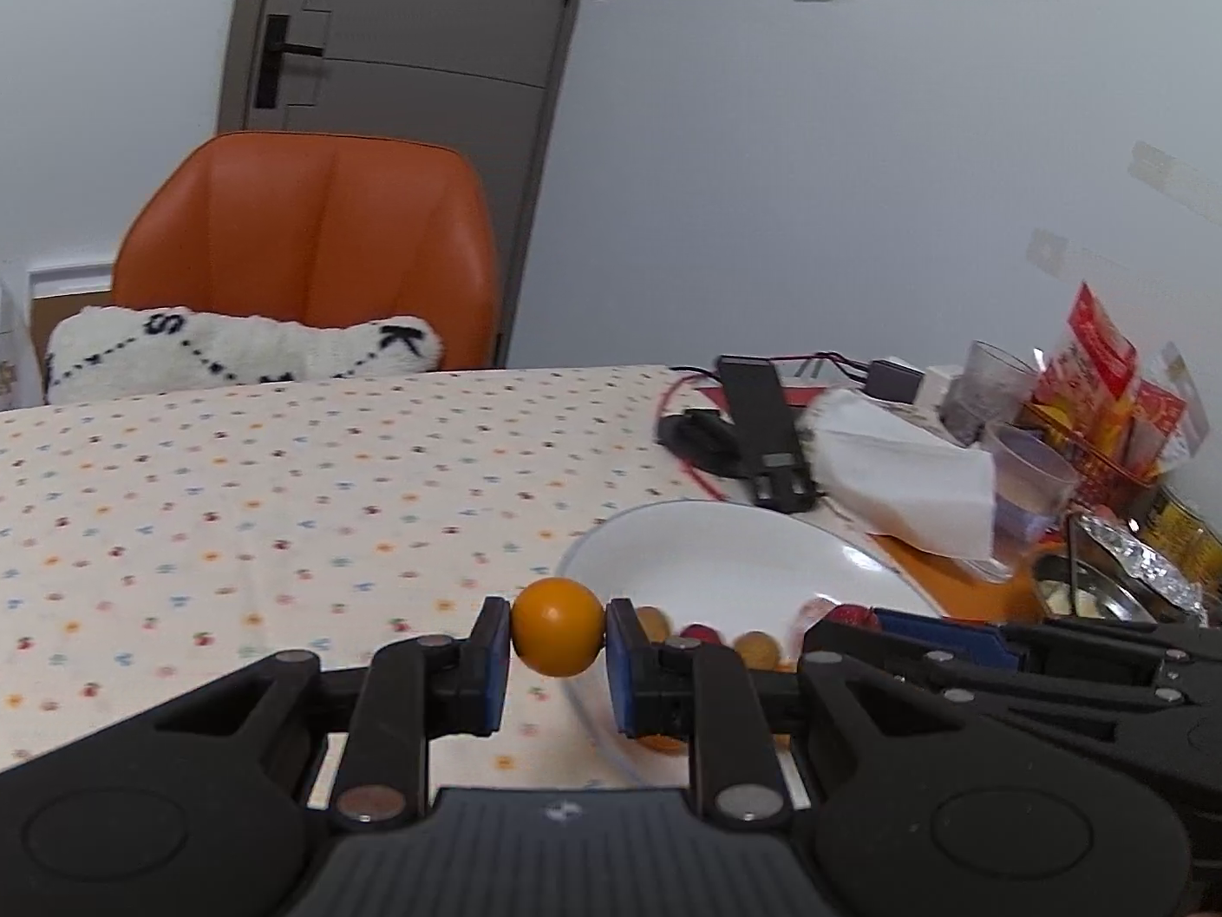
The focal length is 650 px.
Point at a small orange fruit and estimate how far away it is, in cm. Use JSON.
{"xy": [558, 638], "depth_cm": 14.7}
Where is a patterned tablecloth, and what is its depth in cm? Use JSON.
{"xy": [222, 507], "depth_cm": 31.2}
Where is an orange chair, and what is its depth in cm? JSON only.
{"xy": [309, 246], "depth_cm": 71.4}
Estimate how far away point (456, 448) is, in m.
0.413
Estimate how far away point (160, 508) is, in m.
0.298
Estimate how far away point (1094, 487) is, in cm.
52.8
